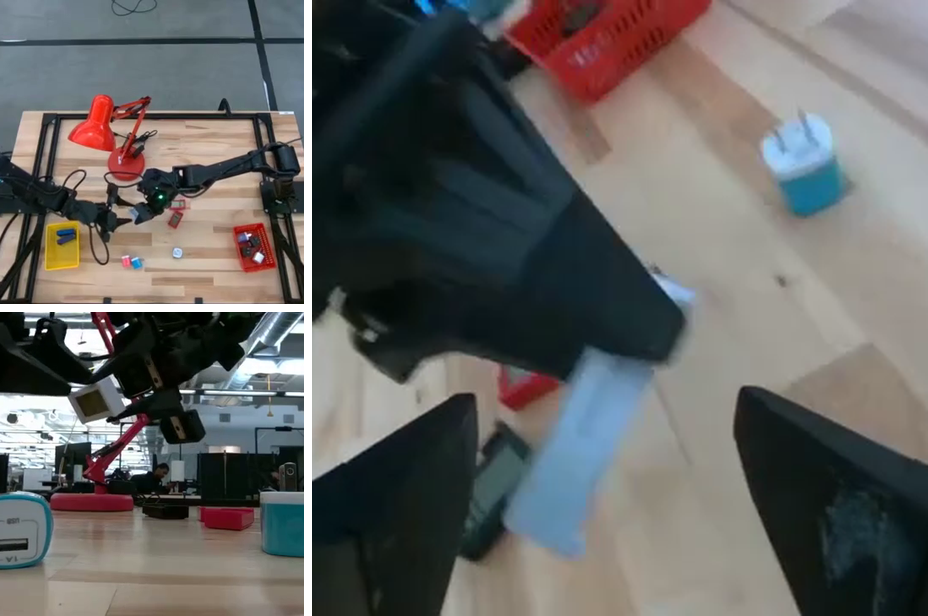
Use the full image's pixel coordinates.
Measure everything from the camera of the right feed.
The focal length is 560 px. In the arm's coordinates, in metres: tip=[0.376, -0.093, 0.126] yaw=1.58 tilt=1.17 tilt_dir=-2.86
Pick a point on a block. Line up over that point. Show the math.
Block: at (585, 449)
Spot straight below the gripper: (799, 583)
Gap right in the image ~ -0.015 m
Gap up in the image ~ 0.001 m
Image right, in the arm's axes = (cos(yaw), sin(yaw)) = (cos(1.58), sin(1.58)) = (-0.009, 1.000)
Image up, in the arm's axes = (-sin(yaw), cos(yaw)) = (-1.000, -0.009)
Move = gap right * image right + gap up * image up = -0.015 * (-0.009, 1.000) + 0.001 * (-1.000, -0.009) = (-0.001, -0.015) m
New position = tip + move = (0.376, -0.093) + (-0.001, -0.015) = (0.375, -0.108) m
Distance to move = sqrt((-0.001)**2 + (-0.015)**2) = 0.015 m
Lined up before moving (within 0.02 m)? 0.015 < 0.02, so yes
